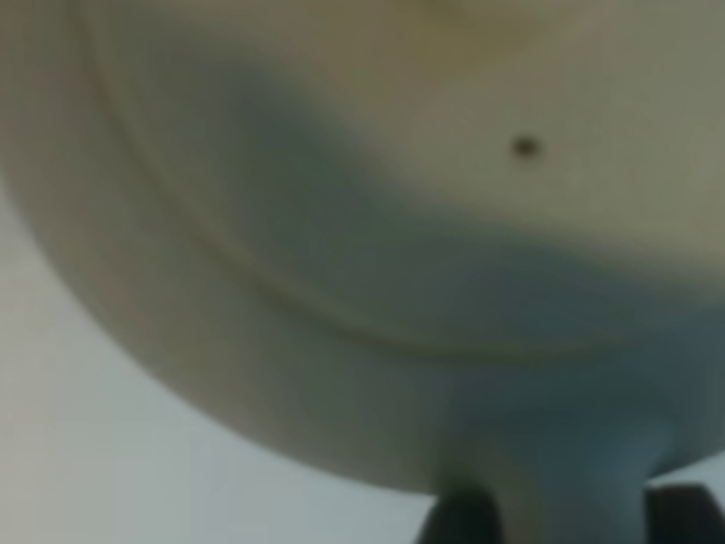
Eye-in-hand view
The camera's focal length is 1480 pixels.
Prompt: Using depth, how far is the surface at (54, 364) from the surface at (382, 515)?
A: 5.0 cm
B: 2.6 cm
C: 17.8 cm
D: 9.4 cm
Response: C

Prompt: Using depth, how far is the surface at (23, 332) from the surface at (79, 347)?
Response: 2.0 cm

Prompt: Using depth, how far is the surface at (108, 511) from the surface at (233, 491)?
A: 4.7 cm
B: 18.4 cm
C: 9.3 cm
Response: A

